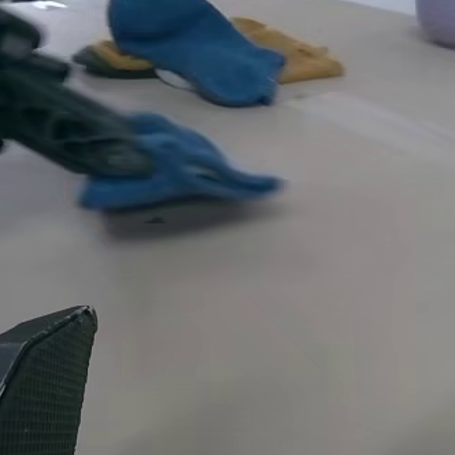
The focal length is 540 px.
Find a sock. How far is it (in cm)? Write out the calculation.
Position in the image: (162, 23)
Opposite edges: (177, 74), (214, 9)
Apparent size = sqrt((214 - 177)**2 + (74 - 9)**2) = 75 px
Actual size ~ 6.2 cm
Depth = focal length * actual size / apparent size = 540 * 6.2 / 75 = 44.6 cm
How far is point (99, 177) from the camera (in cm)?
22.6
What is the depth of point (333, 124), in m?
0.372
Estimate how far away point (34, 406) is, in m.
0.073
